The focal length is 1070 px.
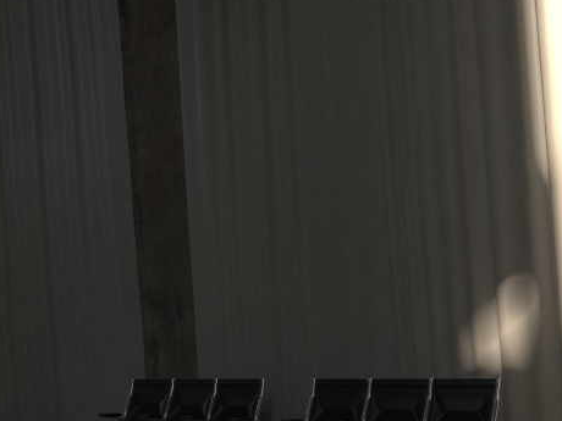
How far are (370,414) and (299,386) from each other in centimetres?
170

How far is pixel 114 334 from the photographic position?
39.5ft

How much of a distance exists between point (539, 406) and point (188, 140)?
4671 millimetres

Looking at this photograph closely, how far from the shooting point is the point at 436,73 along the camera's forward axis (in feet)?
29.9

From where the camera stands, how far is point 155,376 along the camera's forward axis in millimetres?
11769

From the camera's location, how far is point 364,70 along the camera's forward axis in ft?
31.7

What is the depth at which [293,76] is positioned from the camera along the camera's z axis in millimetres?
10266

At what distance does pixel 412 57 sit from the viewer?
30.5ft

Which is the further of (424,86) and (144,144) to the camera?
(144,144)

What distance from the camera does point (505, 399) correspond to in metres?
8.60

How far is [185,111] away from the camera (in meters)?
11.2

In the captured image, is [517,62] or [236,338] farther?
[236,338]

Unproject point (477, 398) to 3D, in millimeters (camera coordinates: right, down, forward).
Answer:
(1463, 1405, 7940)

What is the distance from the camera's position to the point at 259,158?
34.2 feet

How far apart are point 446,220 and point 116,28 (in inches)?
192

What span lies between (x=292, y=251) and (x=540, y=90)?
283 centimetres

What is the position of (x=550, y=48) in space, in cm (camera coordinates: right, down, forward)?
(209, -125, 840)

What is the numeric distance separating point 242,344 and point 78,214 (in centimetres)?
291

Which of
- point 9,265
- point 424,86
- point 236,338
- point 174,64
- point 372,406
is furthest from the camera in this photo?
point 9,265

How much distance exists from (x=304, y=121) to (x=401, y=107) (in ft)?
3.76

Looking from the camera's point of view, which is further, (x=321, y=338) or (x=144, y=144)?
(x=144, y=144)

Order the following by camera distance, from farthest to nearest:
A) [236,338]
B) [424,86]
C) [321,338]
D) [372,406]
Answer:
[236,338]
[321,338]
[424,86]
[372,406]

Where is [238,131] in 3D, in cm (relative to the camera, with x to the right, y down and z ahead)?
(-42, -78, 1066)
